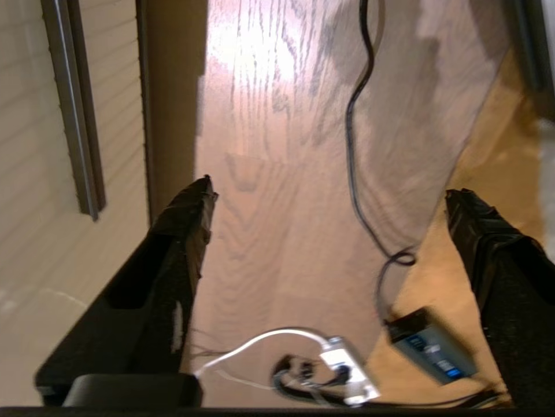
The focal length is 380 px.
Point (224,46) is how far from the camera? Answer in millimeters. Depth: 523 mm.
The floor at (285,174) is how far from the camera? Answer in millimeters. Depth: 636 mm.
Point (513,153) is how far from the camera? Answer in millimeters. Depth: 571 mm.
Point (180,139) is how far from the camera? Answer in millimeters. Depth: 614 mm.
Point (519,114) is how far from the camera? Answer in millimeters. Depth: 537 mm.
